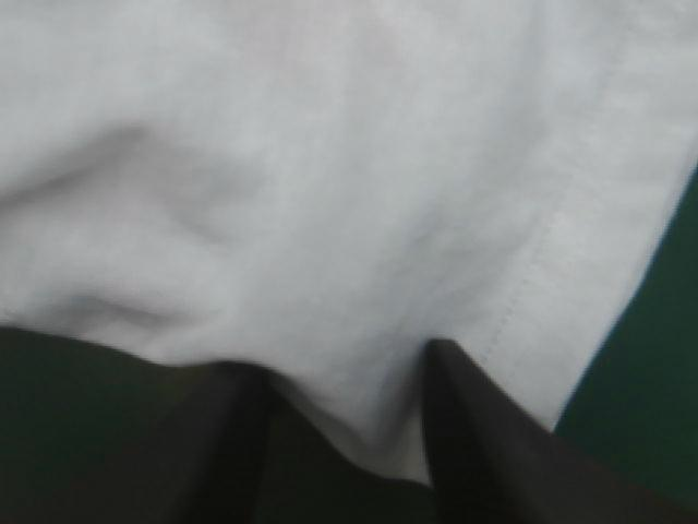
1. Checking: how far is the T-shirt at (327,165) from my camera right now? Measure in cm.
The T-shirt at (327,165) sits about 10.1cm away.
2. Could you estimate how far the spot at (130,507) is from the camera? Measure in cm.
Looks like 6.1cm.
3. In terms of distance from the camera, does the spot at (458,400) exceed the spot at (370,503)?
no
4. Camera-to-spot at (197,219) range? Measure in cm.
That's 10.1cm.
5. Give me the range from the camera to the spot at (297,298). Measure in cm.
10.3cm.
